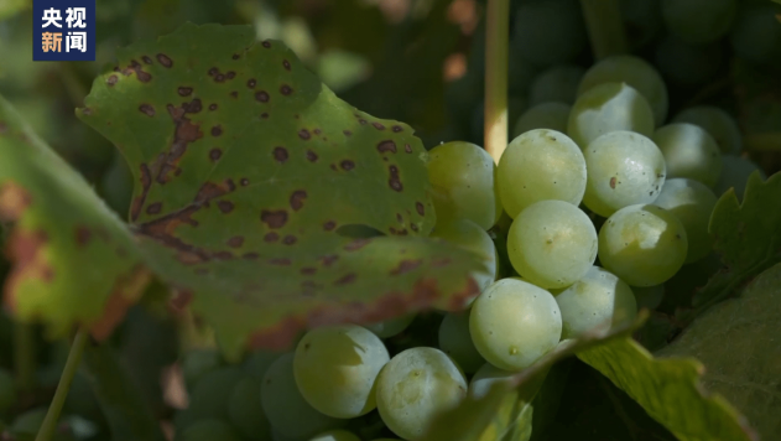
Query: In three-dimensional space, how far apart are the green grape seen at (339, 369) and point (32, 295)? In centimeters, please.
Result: 5.3
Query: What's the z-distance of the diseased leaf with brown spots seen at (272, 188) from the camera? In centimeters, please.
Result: 17.1
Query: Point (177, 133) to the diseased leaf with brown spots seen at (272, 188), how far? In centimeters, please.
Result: 1.9
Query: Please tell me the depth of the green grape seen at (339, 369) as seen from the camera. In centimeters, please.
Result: 16.9
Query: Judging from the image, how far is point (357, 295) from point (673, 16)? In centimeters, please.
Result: 10.5
